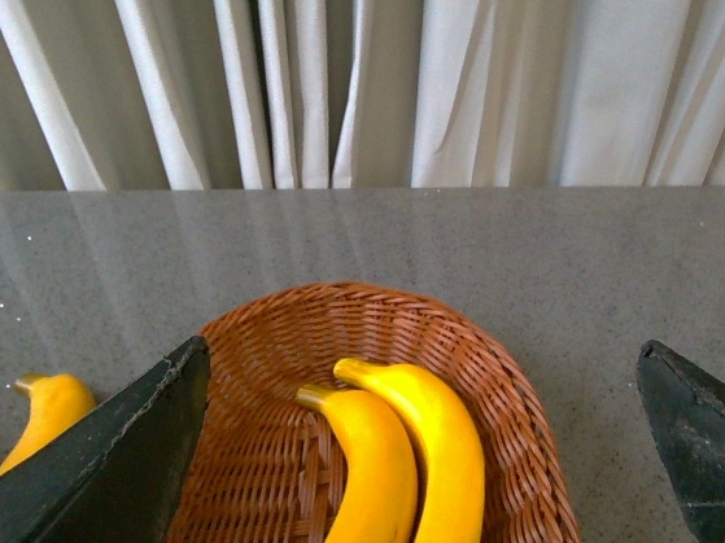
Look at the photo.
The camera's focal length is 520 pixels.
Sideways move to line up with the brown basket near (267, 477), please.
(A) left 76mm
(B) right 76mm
A
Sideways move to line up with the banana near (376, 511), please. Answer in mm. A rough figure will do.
Left 10mm
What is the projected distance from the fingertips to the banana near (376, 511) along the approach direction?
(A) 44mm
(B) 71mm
B
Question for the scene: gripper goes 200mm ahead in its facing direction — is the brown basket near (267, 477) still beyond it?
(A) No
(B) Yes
A
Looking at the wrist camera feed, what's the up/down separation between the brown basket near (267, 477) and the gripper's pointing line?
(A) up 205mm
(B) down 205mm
B
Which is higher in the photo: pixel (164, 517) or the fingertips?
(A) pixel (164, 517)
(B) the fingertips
B
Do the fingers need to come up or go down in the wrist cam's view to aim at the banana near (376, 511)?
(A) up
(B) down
B
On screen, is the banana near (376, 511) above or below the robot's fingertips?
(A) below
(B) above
A
